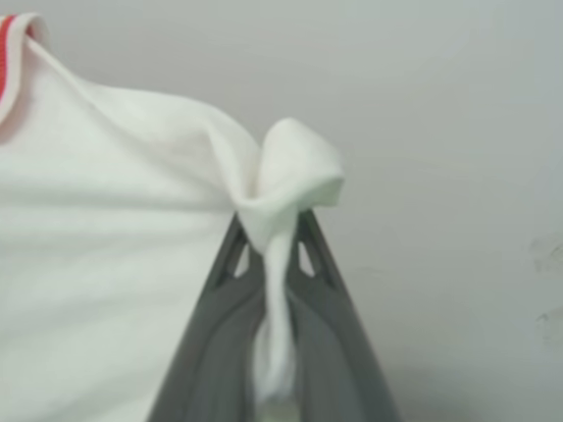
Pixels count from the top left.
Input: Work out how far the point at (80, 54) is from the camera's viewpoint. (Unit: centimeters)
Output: 37.6 centimeters
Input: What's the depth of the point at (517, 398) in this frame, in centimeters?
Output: 63.1 centimeters
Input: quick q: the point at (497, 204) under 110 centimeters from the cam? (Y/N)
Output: Y
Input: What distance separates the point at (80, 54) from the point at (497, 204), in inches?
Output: 15.1 inches
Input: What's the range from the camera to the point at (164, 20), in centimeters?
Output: 36.4 centimeters
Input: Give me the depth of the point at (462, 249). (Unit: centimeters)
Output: 49.2 centimeters
